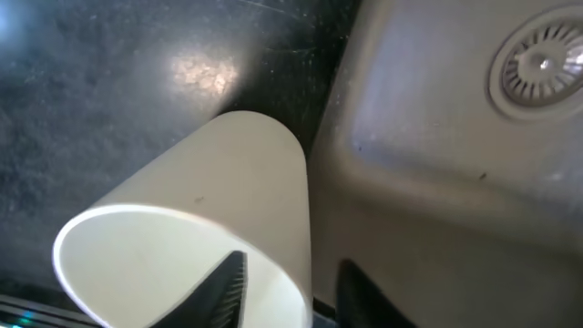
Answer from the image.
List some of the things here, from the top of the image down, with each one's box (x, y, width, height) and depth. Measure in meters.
stainless steel sink: [309, 0, 274, 327]; 0.335 m
metal sink strainer: [489, 5, 94, 115]; 0.281 m

